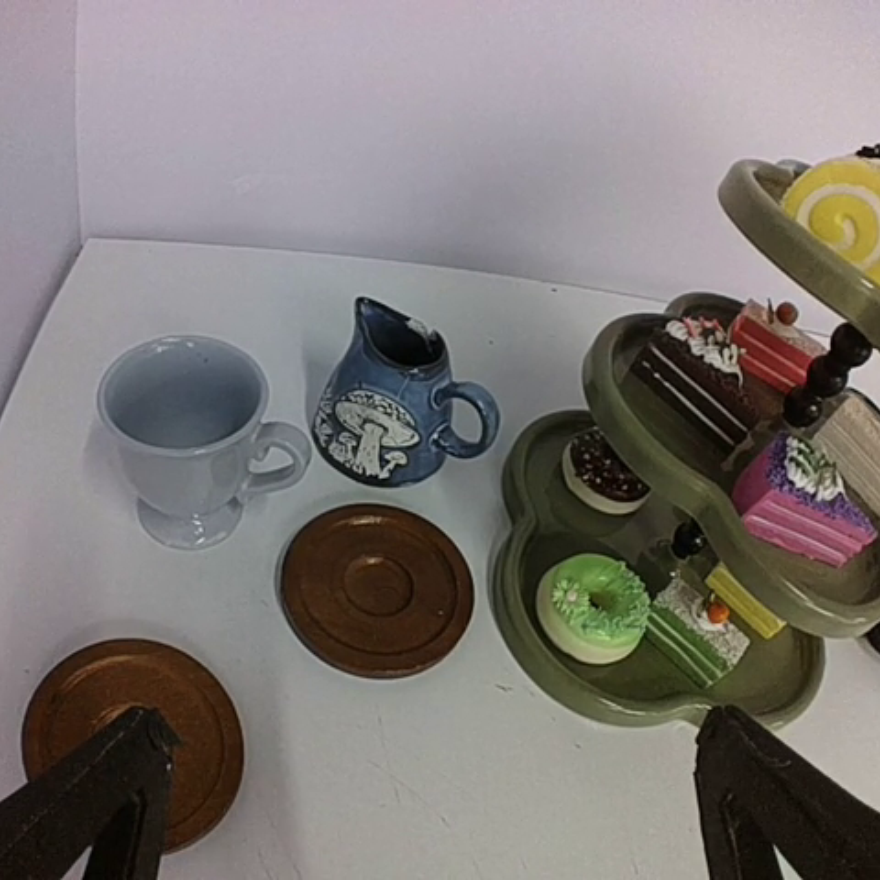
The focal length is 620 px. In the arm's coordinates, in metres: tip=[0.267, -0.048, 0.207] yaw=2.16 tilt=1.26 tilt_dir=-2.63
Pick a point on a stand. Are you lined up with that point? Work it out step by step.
Stand: pixel (657, 670)
Spot straight below the gripper: (319, 867)
Offset right in the image ≈ 0.189 m
Offset up in the image ≈ 0.118 m
Image right, in the arm's axes = (cos(yaw), sin(yaw)) = (cos(2.16), sin(2.16)) = (-0.556, 0.831)
Image up, in the arm's axes = (-sin(yaw), cos(yaw)) = (-0.831, -0.556)
Move = offset right × image right + offset up × image up = 0.189 × (-0.556, 0.831) + 0.118 × (-0.831, -0.556) = (-0.203, 0.091) m
New position = tip + move = (0.267, -0.048) + (-0.203, 0.091) = (0.064, 0.043) m
Length of the move = √((-0.203)² + 0.091²) = 0.222 m
Lined up (within 0.02 m)? 0.222 ≥ 0.02, so no
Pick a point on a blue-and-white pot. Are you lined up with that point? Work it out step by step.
Blue-and-white pot: pixel (391, 395)
Spot straight below the gripper: (319, 867)
Offset right in the image ≈ 0.008 m
Offset up in the image ≈ 0.249 m
Image right, in the arm's axes = (cos(yaw), sin(yaw)) = (cos(2.16), sin(2.16)) = (-0.556, 0.831)
Image up, in the arm's axes = (-sin(yaw), cos(yaw)) = (-0.831, -0.556)
Move = offset right × image right + offset up × image up = 0.008 × (-0.556, 0.831) + 0.249 × (-0.831, -0.556) = (-0.211, -0.132) m
New position = tip + move = (0.267, -0.048) + (-0.211, -0.132) = (0.056, -0.180) m
Length of the move = √((-0.211)² + (-0.132)²) = 0.249 m
Lined up (within 0.02 m)? 0.249 ≥ 0.02, so no
